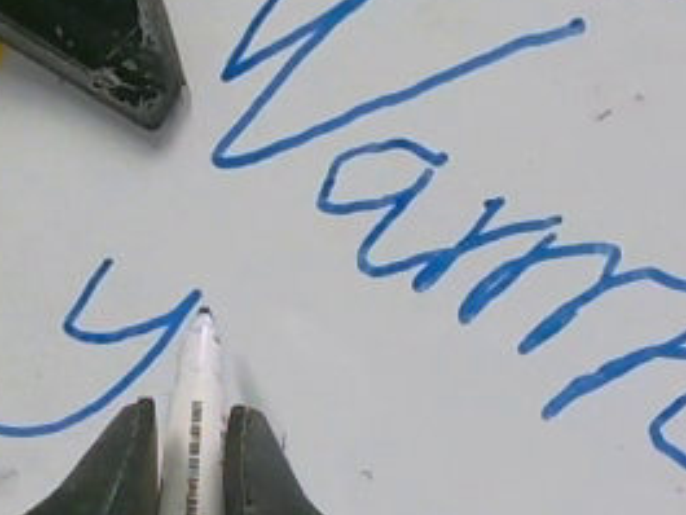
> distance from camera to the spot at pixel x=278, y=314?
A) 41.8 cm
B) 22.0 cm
B
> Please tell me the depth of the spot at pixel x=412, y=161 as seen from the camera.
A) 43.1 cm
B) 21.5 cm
B
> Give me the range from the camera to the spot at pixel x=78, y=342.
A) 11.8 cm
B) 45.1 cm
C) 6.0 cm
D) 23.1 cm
D
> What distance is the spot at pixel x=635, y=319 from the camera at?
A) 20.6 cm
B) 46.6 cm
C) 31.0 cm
A
